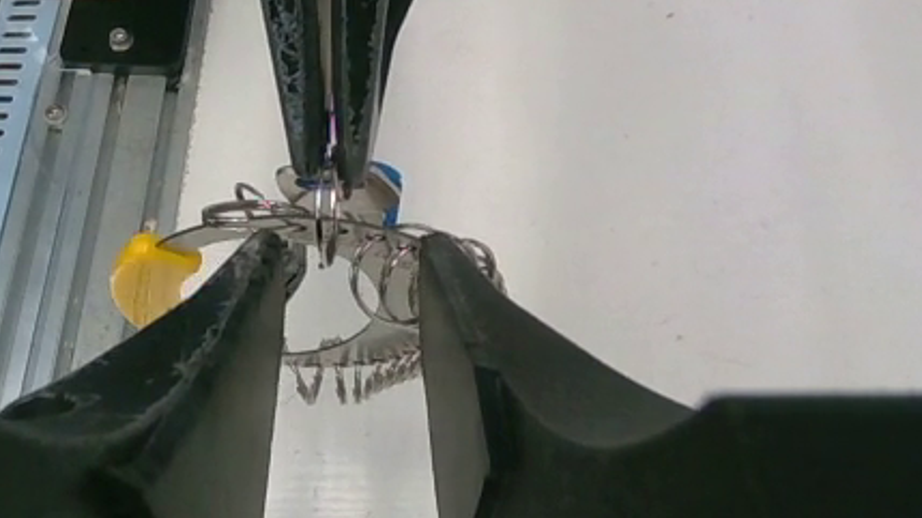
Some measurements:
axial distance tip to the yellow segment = 2.0 cm.
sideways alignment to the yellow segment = Left 4.8 cm.
